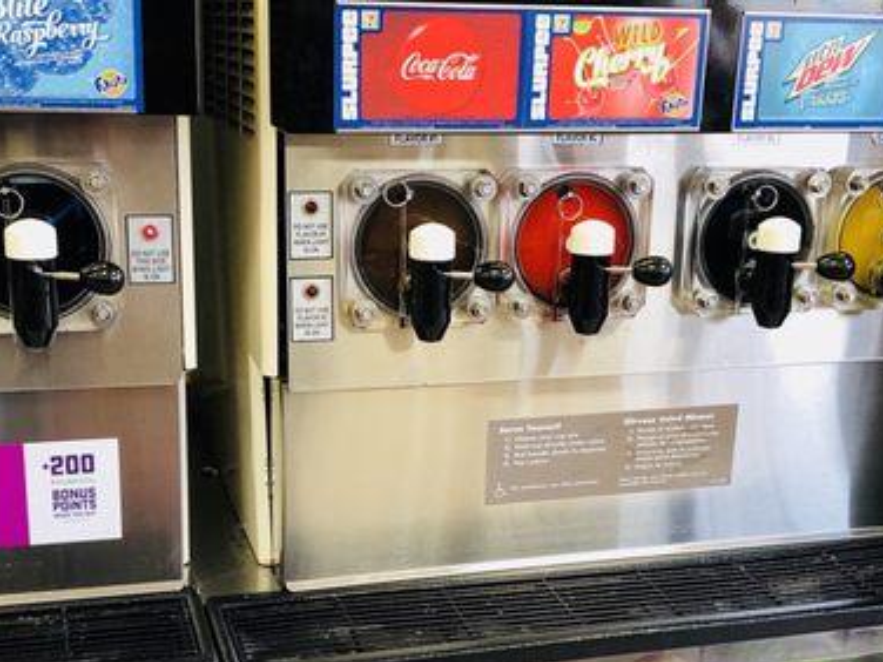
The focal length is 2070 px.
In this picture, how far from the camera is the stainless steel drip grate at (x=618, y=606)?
5.8 feet

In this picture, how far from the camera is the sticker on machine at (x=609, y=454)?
5.9 feet

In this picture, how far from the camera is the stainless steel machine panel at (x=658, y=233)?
5.7 feet

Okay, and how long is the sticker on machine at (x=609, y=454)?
0.7 feet

